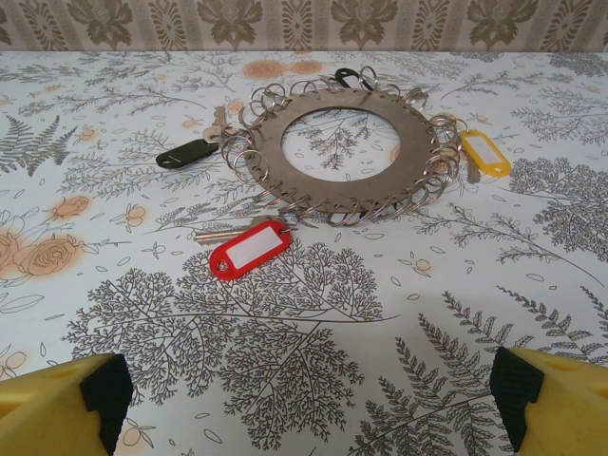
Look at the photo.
**Question:** what's the real distance the yellow tag located at [480, 147] to the red-tagged key located at [267, 239]
Use centimetres. A rough figure will do. Spell it out.
**Answer:** Seventeen centimetres

**Question:** I'd like the real length of the red-tagged key located at [267, 239], please. Use centimetres. A rough figure will do. Spell it out.
**Answer:** Five centimetres

